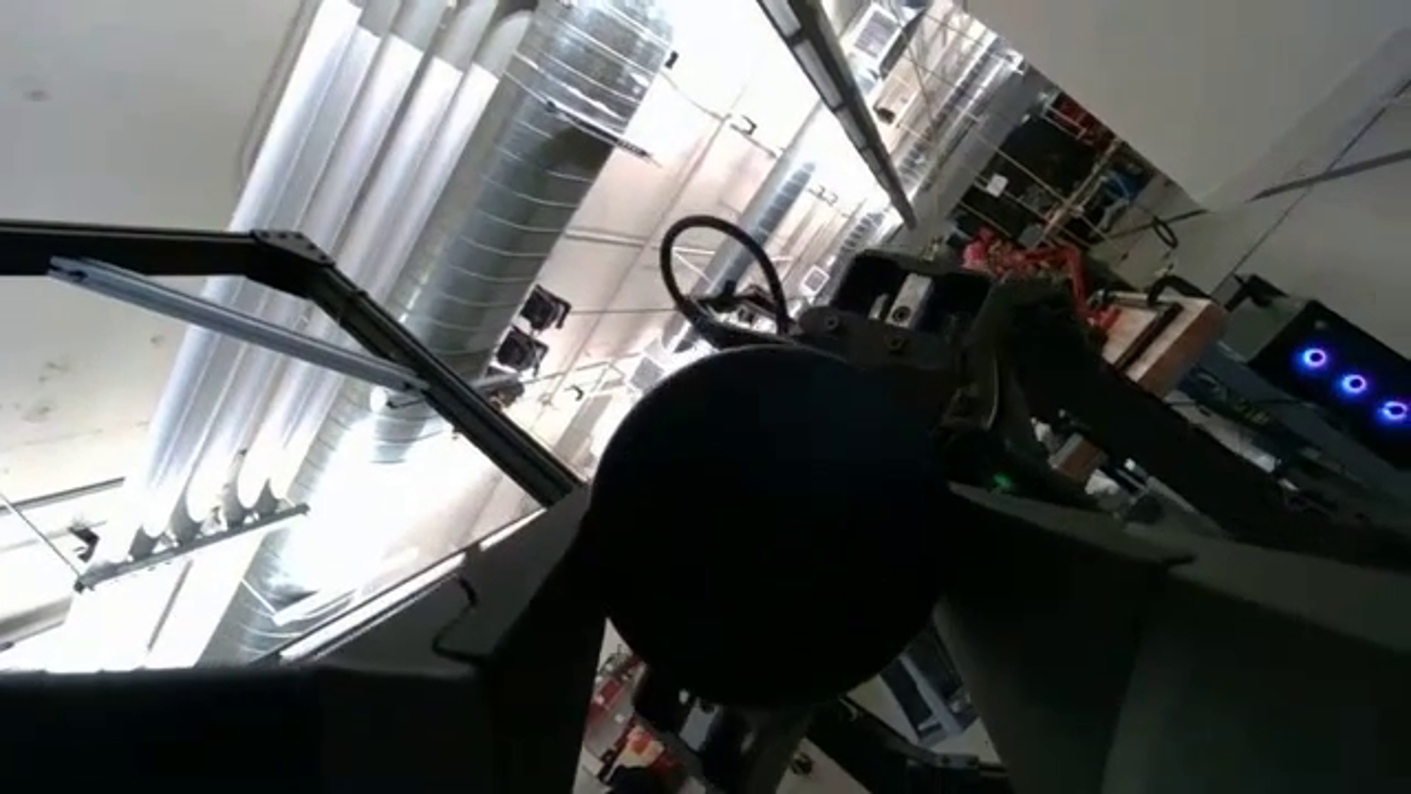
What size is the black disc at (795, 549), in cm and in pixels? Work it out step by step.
Physical size ≈ 4.4 cm
Edge pixels: (627, 419), (909, 638)
Size in pixels = √((909 − 627)² + (638 − 419)²) = 357 px
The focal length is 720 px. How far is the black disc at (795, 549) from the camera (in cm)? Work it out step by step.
Depth = focal length × physical size / size in pixels = 720 × 4.4 / 357 = 8.9 cm
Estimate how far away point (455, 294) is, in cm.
279.1
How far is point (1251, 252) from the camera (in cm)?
399.2
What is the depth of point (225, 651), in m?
3.028
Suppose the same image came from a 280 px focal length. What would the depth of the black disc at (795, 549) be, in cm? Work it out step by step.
Depth = focal length × physical size / size in pixels = 280 × 4.4 / 357 = 3.5 cm
